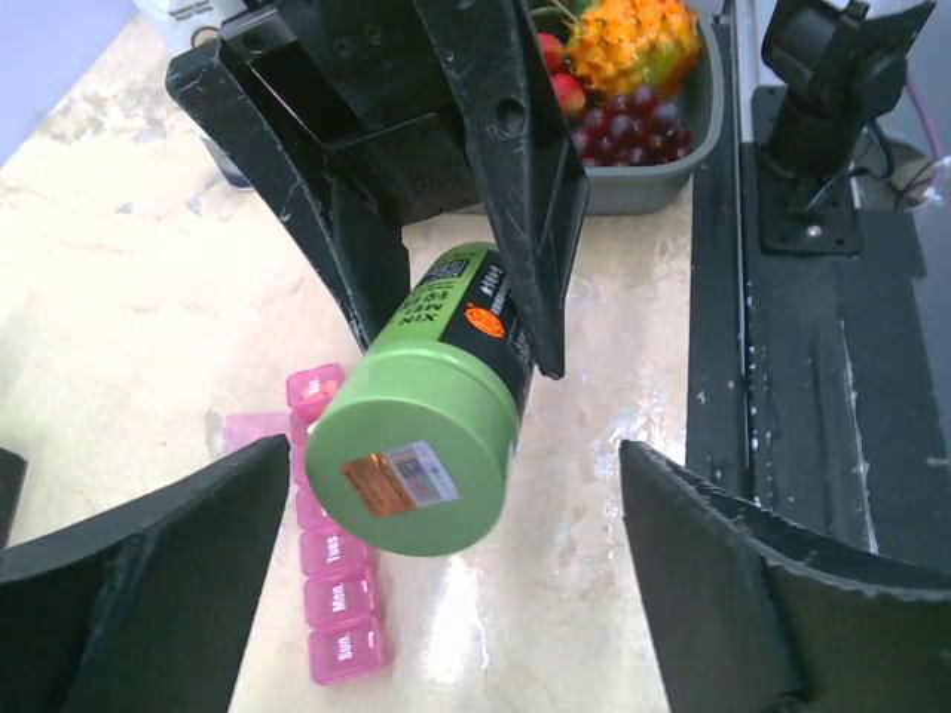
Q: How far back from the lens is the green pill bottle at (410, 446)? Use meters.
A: 0.130 m
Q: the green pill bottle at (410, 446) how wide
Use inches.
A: 1.7 in
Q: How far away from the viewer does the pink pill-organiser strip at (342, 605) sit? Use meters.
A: 0.323 m
